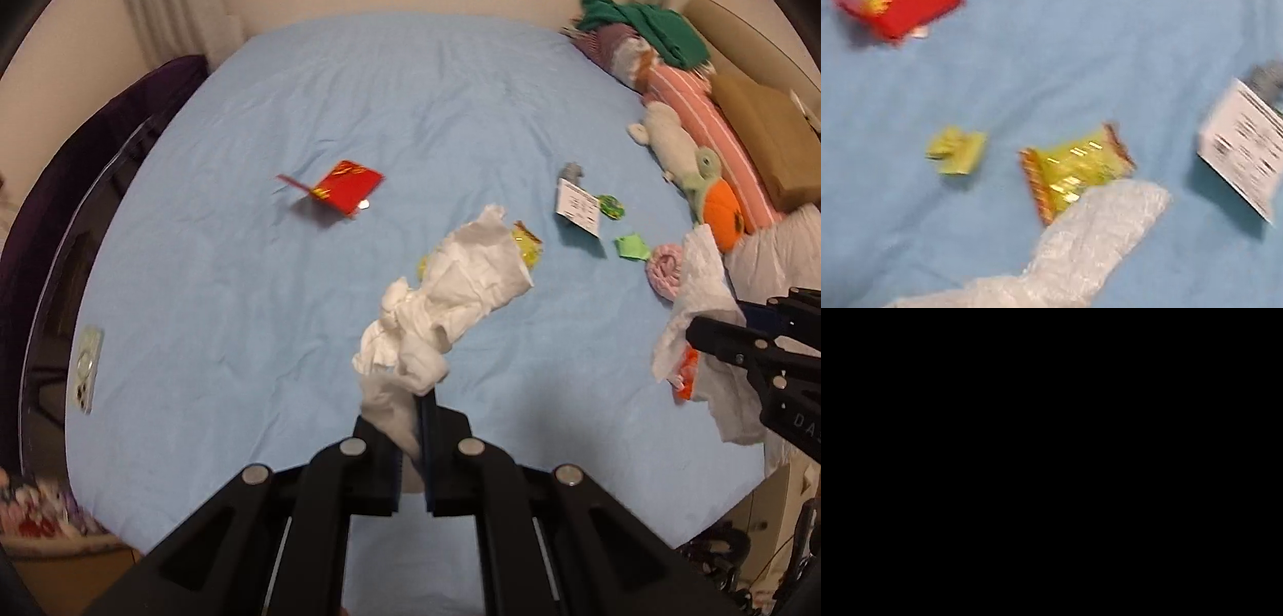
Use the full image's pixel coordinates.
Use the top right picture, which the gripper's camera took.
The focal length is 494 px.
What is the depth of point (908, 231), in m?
0.38
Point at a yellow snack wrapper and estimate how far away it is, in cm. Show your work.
Pixel: (1074, 176)
Endpoints: (1031, 190), (1121, 142)
Size in pixels = √((1121 − 1031)² + (190 − 142)²) = 102 px
Actual size ≈ 8.1 cm
Depth = focal length × actual size ÷ size in pixels = 494 × 8.1 ÷ 102 = 39.2 cm
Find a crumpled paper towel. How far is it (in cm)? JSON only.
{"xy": [1042, 304], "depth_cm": 10.8}
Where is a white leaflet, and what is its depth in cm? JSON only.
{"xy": [1247, 143], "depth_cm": 37.3}
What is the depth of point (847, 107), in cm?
42.8
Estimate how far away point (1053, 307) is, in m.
0.11
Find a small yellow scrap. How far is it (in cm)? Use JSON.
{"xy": [956, 150], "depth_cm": 38.7}
